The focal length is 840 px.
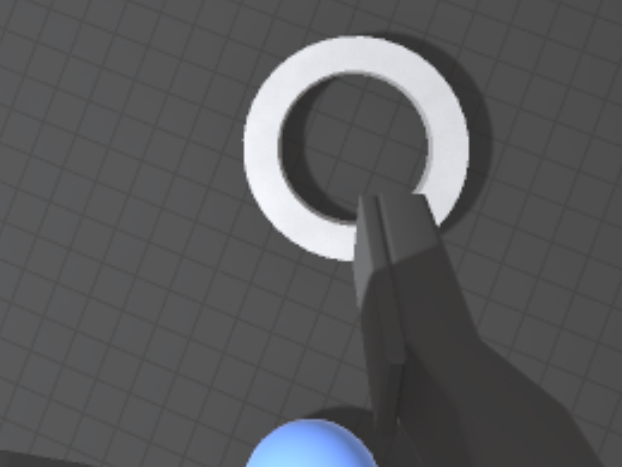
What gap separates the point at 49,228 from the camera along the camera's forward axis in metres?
0.45

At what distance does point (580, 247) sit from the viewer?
0.44 m

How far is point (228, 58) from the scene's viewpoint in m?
0.43

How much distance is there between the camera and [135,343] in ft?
1.48

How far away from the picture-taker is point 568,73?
428mm
